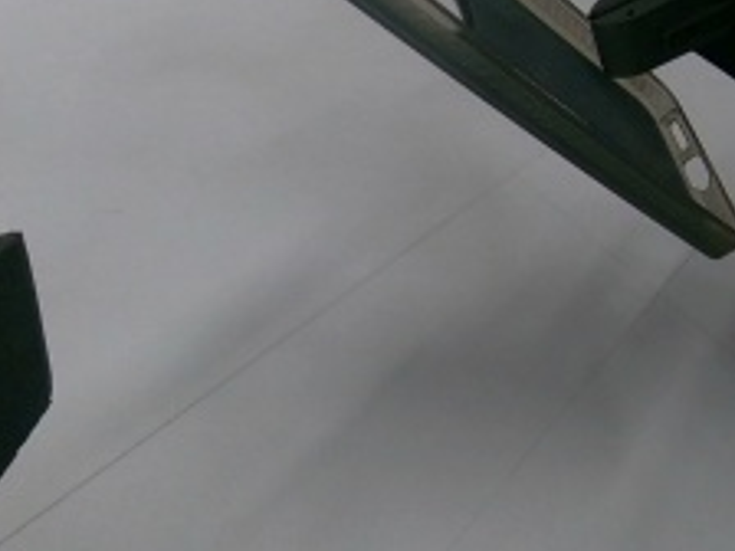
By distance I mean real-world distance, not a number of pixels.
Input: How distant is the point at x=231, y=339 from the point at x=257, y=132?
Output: 0.114 m.
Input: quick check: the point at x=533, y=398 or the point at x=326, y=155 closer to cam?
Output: The point at x=533, y=398.
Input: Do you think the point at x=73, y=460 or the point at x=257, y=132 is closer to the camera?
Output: The point at x=73, y=460.
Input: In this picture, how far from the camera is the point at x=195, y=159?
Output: 0.301 m.
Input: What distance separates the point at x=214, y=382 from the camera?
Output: 0.238 m.
